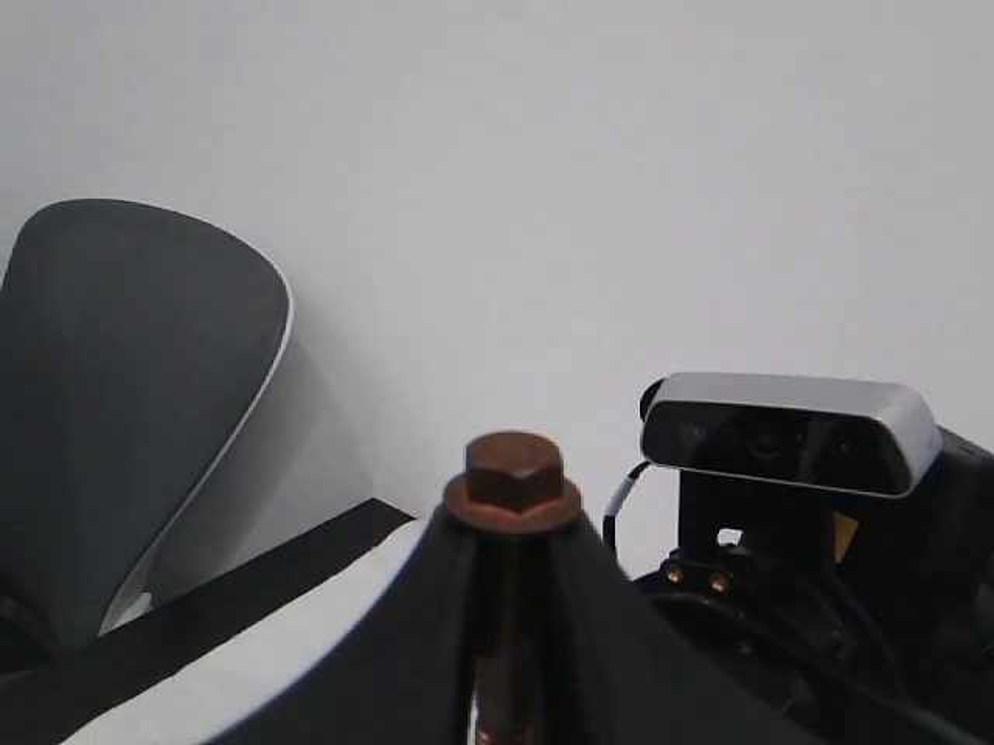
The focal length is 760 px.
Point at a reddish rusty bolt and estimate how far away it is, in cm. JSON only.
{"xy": [513, 489], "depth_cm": 9.9}
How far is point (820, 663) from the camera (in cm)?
18.3
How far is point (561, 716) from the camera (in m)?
0.089
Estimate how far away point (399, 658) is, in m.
0.074
